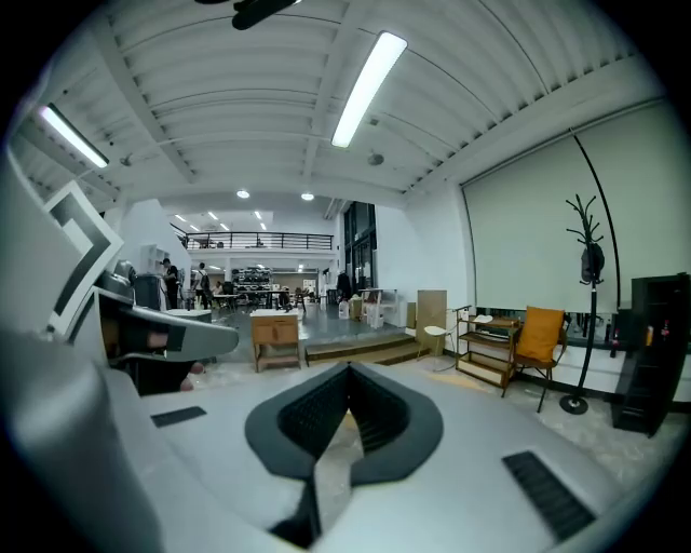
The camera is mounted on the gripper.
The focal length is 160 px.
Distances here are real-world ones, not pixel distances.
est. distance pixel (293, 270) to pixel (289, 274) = 0.6 feet
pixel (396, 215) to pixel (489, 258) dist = 7.2 feet
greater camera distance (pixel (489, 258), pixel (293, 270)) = pixel (293, 270)
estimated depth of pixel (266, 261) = 15.1 feet
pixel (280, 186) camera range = 7.4 feet
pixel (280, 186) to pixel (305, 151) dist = 2.3 feet
